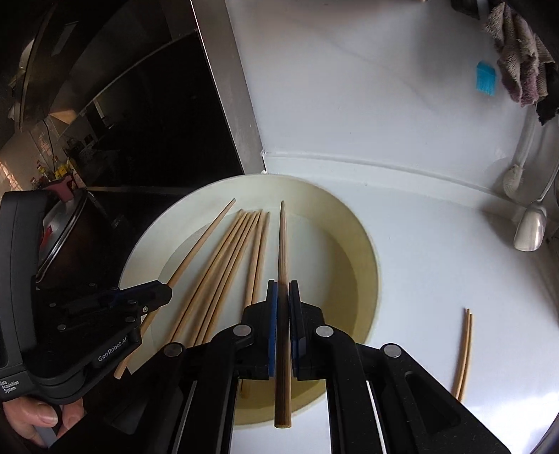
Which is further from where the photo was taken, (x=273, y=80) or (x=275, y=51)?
(x=273, y=80)

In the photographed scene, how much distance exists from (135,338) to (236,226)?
0.213m

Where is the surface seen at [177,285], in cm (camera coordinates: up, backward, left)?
(-7.4, -25.0, 13.1)

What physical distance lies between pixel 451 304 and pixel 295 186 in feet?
0.830

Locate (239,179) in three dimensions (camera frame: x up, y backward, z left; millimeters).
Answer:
(64, -285, 54)

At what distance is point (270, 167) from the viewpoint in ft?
1.330

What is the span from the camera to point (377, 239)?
280 mm

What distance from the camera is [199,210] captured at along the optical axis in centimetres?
29.9

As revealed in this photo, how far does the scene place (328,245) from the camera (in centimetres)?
25.6

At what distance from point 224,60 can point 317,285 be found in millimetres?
318

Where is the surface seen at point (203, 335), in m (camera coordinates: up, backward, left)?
(-0.112, -0.195, 0.079)

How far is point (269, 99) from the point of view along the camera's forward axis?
310 millimetres

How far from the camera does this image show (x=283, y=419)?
0.198 feet

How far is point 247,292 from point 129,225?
0.284 m

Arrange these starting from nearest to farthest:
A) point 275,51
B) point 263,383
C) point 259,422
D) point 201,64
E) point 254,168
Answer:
point 259,422 → point 263,383 → point 201,64 → point 275,51 → point 254,168

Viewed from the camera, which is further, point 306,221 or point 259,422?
point 306,221

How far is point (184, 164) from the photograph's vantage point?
0.369m

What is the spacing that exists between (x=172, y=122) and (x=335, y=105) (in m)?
0.259

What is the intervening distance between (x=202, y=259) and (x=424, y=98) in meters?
0.383

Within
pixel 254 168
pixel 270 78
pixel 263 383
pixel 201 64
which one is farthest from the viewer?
pixel 254 168

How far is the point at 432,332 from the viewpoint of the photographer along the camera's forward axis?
18.1cm

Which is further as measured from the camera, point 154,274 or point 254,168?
point 254,168

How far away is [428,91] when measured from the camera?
8.01 inches
